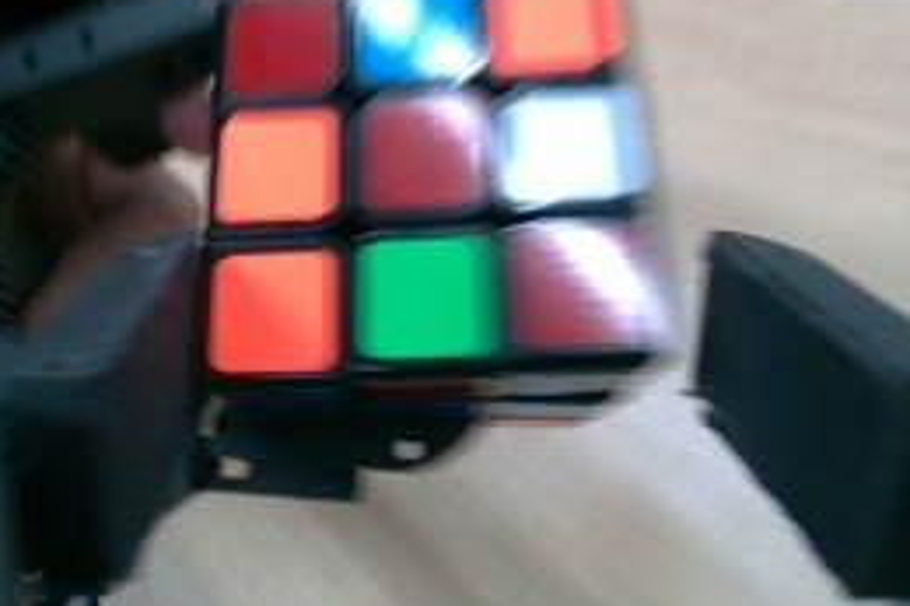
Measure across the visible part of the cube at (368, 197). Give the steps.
Physical span ≈ 5.8 cm
Edge pixels: (212, 203), (649, 187)
Span in pixels = √((649 - 212)² + (203 - 187)²) = 437 px
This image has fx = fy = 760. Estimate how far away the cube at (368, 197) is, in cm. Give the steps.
Distance = focal length × physical span / span in pixels = 760 × 5.8 / 437 = 10.1 cm
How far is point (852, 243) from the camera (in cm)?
20.9
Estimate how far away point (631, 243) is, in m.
0.10
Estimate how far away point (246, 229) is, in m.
0.10
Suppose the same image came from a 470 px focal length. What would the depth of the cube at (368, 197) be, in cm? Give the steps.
Distance = focal length × physical span / span in pixels = 470 × 5.8 / 437 = 6.2 cm
